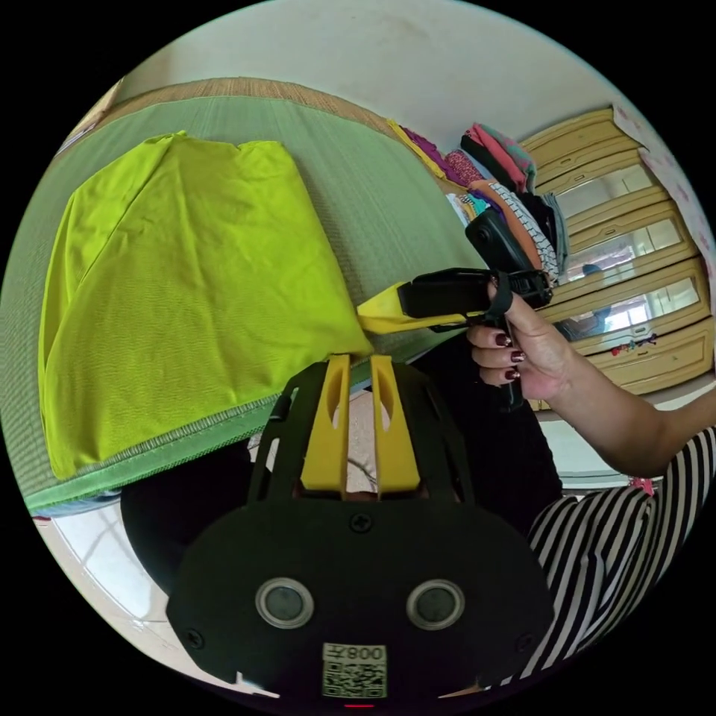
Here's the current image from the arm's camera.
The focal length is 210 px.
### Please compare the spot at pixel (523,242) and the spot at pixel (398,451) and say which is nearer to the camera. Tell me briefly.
It's the spot at pixel (398,451).

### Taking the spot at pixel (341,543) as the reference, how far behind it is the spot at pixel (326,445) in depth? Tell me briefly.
The spot at pixel (326,445) is 3.2 centimetres farther back.

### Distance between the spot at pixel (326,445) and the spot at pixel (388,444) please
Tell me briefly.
They're about 2.3 centimetres apart.

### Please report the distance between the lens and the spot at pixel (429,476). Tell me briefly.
6.3 centimetres, roughly.

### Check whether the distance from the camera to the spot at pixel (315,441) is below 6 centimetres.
No.

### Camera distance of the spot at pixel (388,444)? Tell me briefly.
7.5 centimetres or so.

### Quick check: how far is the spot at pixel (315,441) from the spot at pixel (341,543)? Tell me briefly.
~3.9 centimetres

